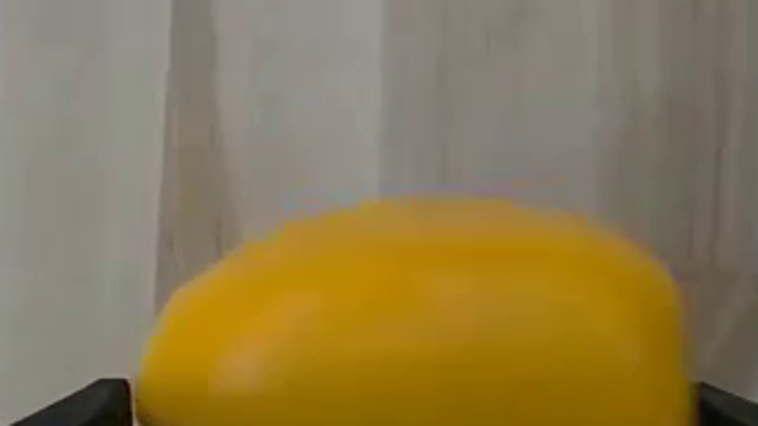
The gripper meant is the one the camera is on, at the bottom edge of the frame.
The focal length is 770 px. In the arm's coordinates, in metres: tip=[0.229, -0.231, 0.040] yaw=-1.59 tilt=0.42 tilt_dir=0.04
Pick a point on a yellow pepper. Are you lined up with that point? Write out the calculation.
Yellow pepper: at (413, 389)
Going straight down, the gripper lands at: (400, 410)
Gap right in the image ≈ 0.001 m
Gap up in the image ≈ 0.005 m
Image right, in the arm's axes = (cos(yaw), sin(yaw)) = (cos(-1.59), sin(-1.59)) = (-0.019, -1.000)
Image up, in the arm's axes = (-sin(yaw), cos(yaw)) = (1.000, -0.019)
Move = gap right * image right + gap up * image up = 0.001 * (-0.019, -1.000) + 0.005 * (1.000, -0.019) = (0.005, -0.001) m
New position = tip + move = (0.229, -0.231) + (0.005, -0.001) = (0.234, -0.232) m
Length of the move = sqrt(0.005^2 + (-0.001)^2) = 0.005 m
Lined up (within 0.02 m)? 0.005 < 0.02, so yes
